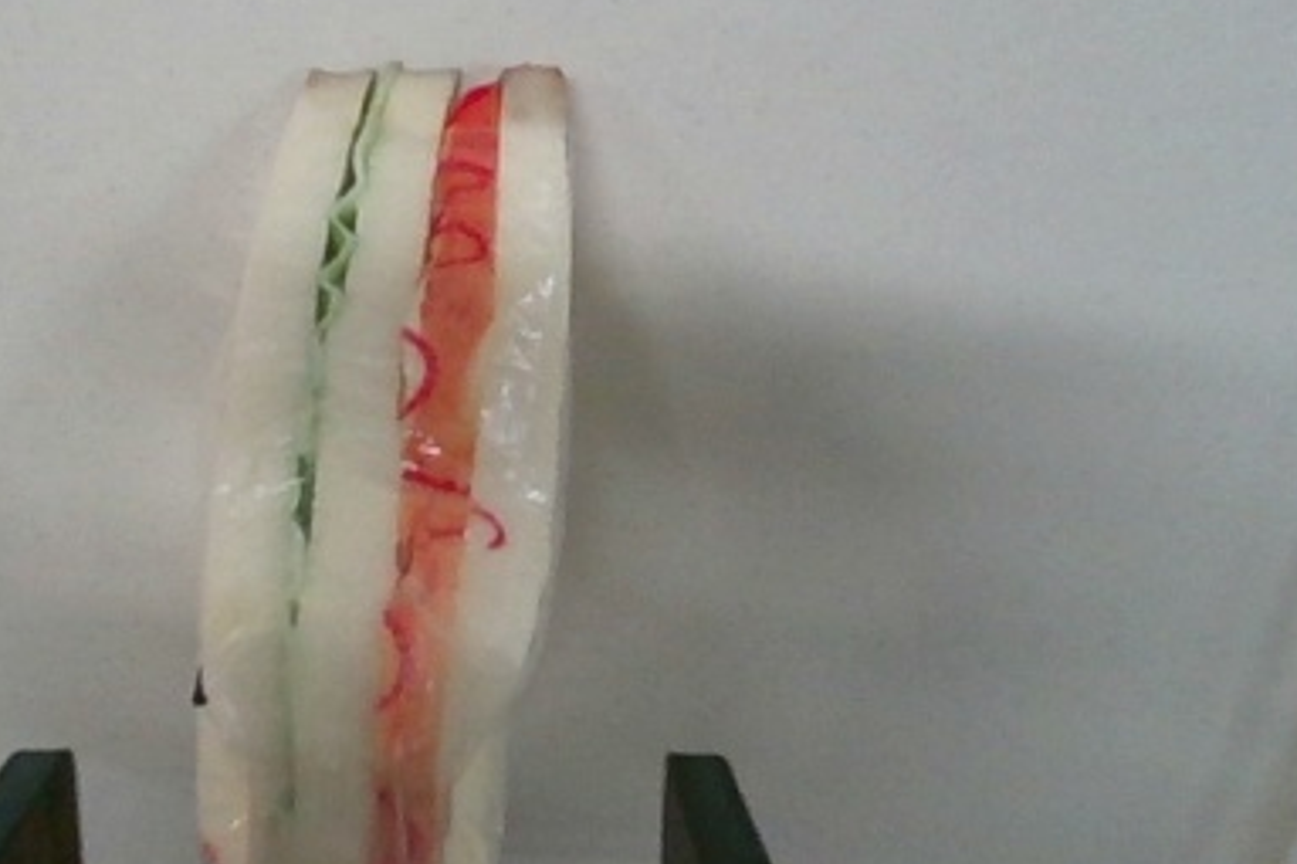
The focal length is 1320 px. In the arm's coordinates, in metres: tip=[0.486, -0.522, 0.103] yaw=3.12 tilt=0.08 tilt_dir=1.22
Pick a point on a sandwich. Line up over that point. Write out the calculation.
Sandwich: at (387, 564)
Where the gripper would land: (380, 791)
Gap right in the image ≈ 0.000 m
Gap up in the image ≈ 0.025 m
Image right, in the arm's axes = (cos(yaw), sin(yaw)) = (cos(3.12), sin(3.12)) = (-1.000, 0.022)
Image up, in the arm's axes = (-sin(yaw), cos(yaw)) = (-0.022, -1.000)
Move = gap right × image right + gap up × image up = 0.000 × (-1.000, 0.022) + 0.025 × (-0.022, -1.000) = (-0.001, -0.025) m
Target = tip + move = (0.486, -0.522) + (-0.001, -0.025) = (0.485, -0.547) m
Length of the move = √((-0.001)² + (-0.025)²) = 0.025 m
Lined up before moving (within 0.02 m)? 0.025 ≥ 0.02, so no
